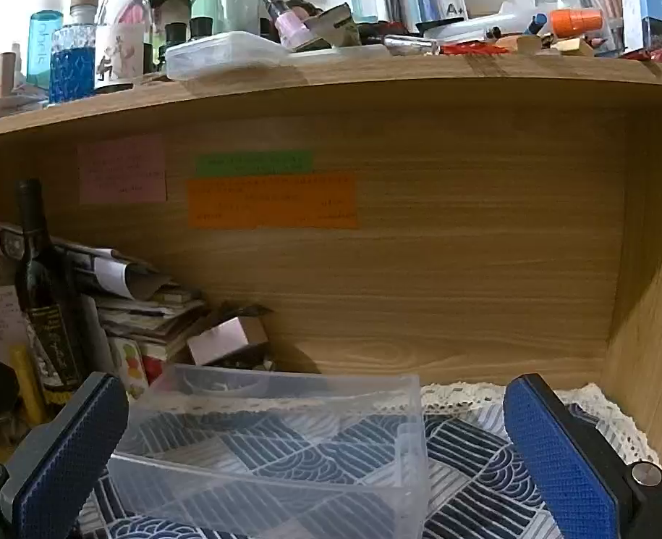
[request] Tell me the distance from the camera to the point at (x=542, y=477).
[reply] roughly 0.088 meters
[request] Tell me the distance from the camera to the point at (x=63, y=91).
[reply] roughly 0.321 meters
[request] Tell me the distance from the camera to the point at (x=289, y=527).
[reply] roughly 0.293 meters
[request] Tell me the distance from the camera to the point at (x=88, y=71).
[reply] roughly 0.320 meters
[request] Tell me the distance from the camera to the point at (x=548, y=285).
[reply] roughly 0.469 meters
